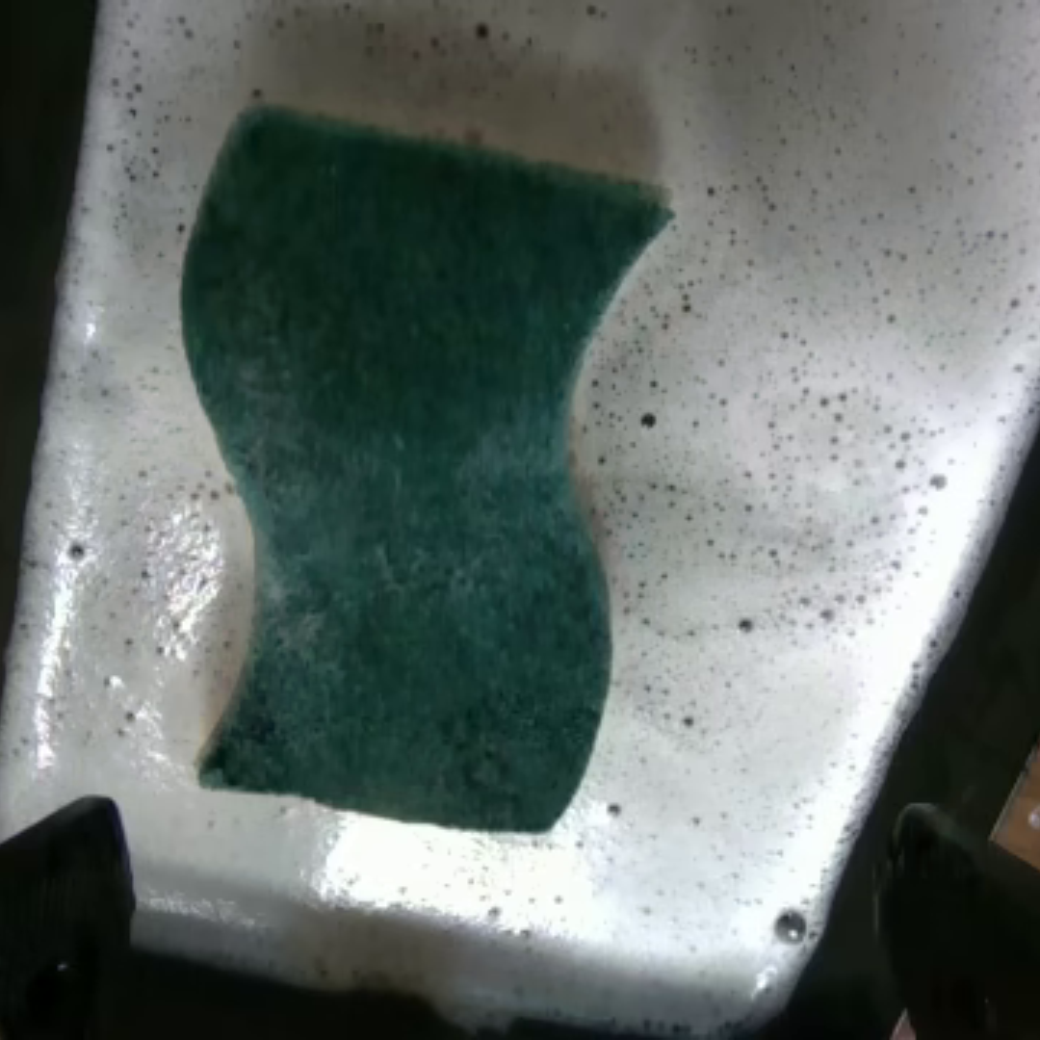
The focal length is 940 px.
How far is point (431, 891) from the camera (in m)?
0.20
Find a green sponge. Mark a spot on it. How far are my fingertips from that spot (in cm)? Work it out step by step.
Where the fingertips would meet: at (498, 854), depth: about 9.5 cm
Green sponge: at (417, 495), depth: about 17.0 cm
Forward = object depth - fingertip depth = 17.0 - 9.5 = 7.5 cm
Right of the fingertips: about -1.5 cm
Down from the fingertips: about -3.8 cm
Straight-line distance = sqrt(forward^2 + right^2 + down^2) = sqrt(7.5^2 + (-1.5)^2 + (-3.8)^2) = 8.5 cm
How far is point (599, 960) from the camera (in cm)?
20.7
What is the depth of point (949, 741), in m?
0.20
